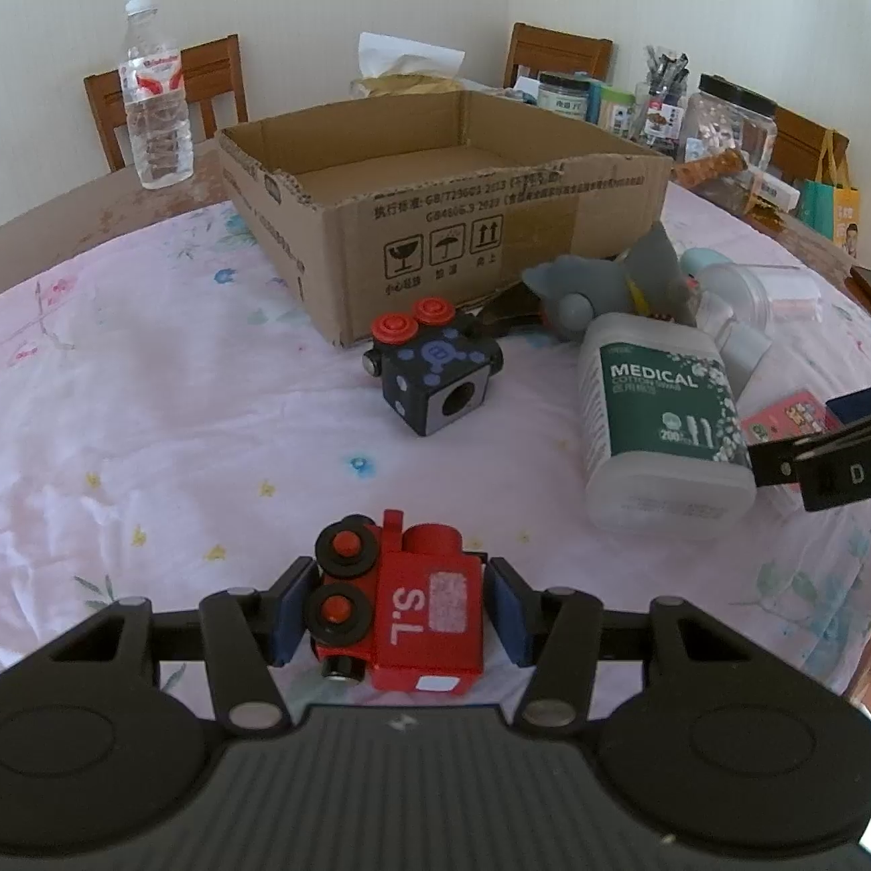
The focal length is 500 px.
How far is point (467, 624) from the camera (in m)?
0.123
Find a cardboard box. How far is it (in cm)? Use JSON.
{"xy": [376, 204], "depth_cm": 18.4}
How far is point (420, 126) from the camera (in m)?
0.396
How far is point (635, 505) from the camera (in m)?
0.156
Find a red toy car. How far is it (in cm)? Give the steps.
Pixel: (394, 606)
Opposite edges: (309, 596), (482, 605)
Size in pixels = sqrt((482 - 309)^2 + (605 - 596)^2) = 173 px
True size: about 4.5 cm
Distance = focal length * true size / size in pixels = 500 * 4.5 / 173 = 13.0 cm
